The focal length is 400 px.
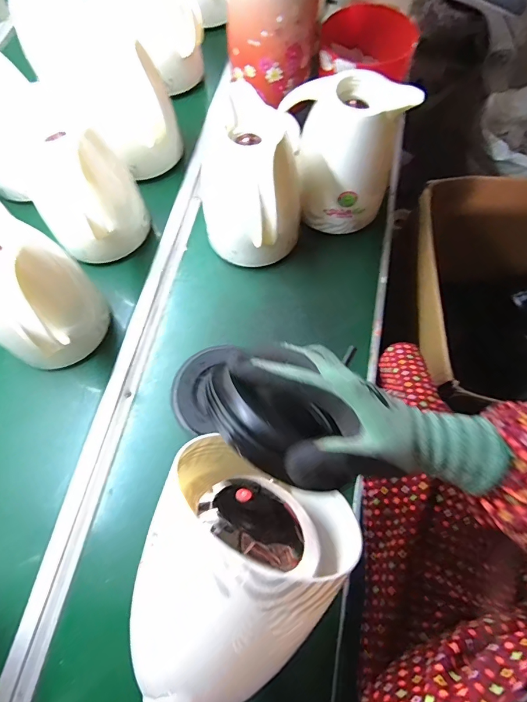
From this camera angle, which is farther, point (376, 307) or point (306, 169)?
point (376, 307)

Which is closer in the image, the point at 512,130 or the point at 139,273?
the point at 139,273

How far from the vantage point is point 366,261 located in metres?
0.70

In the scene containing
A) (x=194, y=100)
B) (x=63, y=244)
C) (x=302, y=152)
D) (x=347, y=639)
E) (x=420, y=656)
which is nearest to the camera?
(x=420, y=656)

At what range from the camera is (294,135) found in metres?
0.58

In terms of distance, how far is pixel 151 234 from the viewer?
2.371ft

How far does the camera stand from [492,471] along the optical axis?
301 millimetres

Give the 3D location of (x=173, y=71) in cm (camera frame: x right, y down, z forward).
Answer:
(-17.9, -55.7, 80.2)

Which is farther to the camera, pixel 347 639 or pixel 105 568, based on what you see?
pixel 105 568

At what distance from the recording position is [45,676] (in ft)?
1.52

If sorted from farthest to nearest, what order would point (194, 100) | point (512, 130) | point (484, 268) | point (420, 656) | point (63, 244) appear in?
point (512, 130) → point (484, 268) → point (194, 100) → point (63, 244) → point (420, 656)

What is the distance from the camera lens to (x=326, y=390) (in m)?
0.31

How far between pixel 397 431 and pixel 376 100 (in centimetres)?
49.0

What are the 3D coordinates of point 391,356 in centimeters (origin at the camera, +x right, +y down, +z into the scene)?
(18.6, 0.8, 58.7)

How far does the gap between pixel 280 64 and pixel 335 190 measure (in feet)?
1.00

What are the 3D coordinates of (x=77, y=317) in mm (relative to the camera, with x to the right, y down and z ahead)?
(-254, -46, 550)

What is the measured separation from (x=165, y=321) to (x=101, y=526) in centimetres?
30.4

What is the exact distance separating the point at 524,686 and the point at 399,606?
0.522 ft

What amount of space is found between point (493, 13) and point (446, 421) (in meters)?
1.69

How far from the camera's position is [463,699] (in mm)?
246

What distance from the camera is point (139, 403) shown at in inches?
23.20

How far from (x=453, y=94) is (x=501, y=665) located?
206.7 centimetres

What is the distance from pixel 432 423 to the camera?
31.8 cm
